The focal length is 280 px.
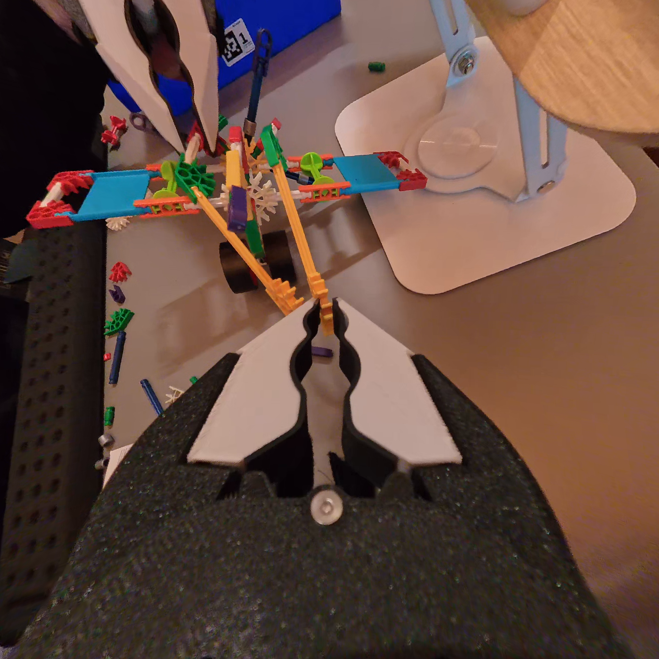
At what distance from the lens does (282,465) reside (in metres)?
0.07

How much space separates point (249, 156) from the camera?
182 mm

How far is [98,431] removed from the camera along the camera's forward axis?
0.877 feet

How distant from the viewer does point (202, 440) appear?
0.07m

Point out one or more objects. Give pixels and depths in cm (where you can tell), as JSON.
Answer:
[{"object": "blue bin", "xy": [278, 32]}, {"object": "yellow connector", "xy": [325, 315], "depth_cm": 14.6}]

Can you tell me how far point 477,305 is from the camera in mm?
202

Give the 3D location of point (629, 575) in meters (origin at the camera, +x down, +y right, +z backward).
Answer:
(0.130, 0.158, -0.146)

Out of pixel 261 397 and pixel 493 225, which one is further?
pixel 493 225

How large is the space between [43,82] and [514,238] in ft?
1.52

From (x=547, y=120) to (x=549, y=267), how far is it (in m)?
0.10

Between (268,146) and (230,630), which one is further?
(268,146)

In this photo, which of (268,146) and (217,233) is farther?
(217,233)

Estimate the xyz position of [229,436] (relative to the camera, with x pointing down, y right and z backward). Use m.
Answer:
(0.026, -0.024, -0.068)

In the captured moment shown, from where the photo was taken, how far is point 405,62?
0.28 meters

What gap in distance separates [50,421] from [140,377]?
0.297 feet

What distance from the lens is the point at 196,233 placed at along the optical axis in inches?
12.01

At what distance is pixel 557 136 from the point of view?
149mm

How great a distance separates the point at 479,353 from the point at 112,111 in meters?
0.61
